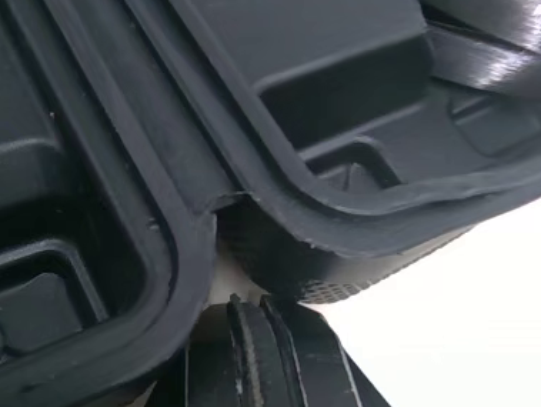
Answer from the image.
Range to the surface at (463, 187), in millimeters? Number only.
86
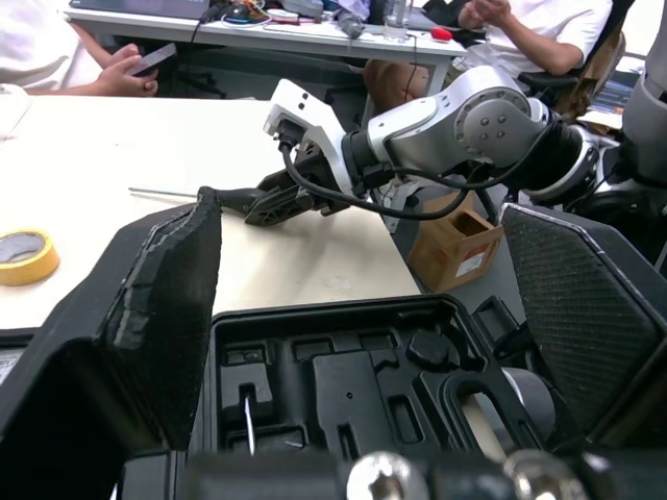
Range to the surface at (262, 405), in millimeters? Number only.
249
